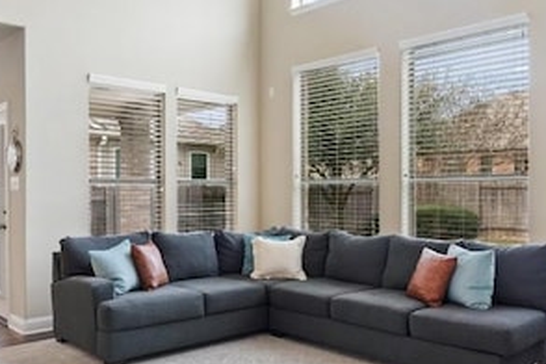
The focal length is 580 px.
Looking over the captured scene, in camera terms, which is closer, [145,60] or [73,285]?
[73,285]

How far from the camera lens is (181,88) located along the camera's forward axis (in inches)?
245

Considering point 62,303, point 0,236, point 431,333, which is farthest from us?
point 0,236

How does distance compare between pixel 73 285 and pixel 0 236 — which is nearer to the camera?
pixel 73 285

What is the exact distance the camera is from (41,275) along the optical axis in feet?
17.0

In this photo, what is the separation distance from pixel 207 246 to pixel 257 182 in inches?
67.1

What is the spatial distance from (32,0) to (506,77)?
4.14m

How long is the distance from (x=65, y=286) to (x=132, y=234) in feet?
2.71

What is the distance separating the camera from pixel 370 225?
5.89 meters

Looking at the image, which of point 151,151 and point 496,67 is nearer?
point 496,67

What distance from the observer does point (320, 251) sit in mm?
5460

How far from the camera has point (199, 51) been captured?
21.0 feet

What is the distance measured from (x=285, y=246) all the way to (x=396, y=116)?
164 cm

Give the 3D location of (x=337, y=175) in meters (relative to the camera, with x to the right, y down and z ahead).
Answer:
(0.66, -0.07, 6.21)

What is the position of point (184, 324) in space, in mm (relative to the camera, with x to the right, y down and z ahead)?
(-693, 1101, 4446)

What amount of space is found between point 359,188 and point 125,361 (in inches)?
116

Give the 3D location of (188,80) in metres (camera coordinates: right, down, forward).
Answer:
(-0.94, -1.10, 6.30)

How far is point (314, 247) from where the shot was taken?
5.50m

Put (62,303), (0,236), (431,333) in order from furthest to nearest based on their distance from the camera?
(0,236) → (62,303) → (431,333)

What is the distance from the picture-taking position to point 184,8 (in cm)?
628

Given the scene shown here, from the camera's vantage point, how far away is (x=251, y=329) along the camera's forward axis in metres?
4.94

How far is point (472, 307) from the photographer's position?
13.2ft

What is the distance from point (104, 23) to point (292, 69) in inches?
84.6
